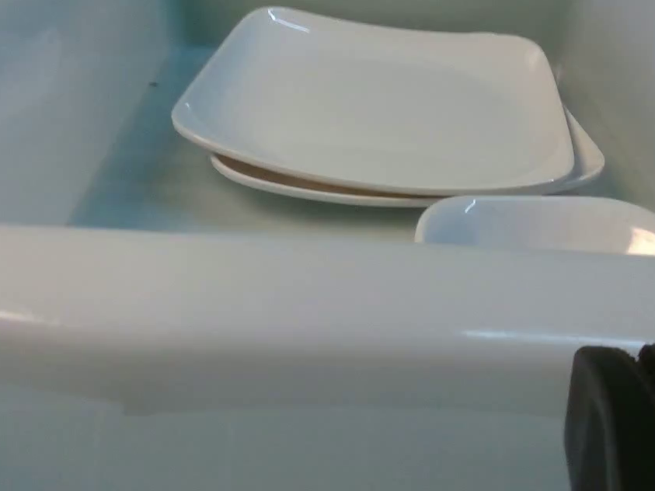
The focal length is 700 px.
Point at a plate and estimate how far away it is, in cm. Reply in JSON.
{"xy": [378, 107], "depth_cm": 46.4}
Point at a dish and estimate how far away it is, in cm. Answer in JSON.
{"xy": [548, 225], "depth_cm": 32.6}
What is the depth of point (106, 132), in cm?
43.7
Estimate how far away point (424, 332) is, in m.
0.13
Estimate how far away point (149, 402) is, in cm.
13.8
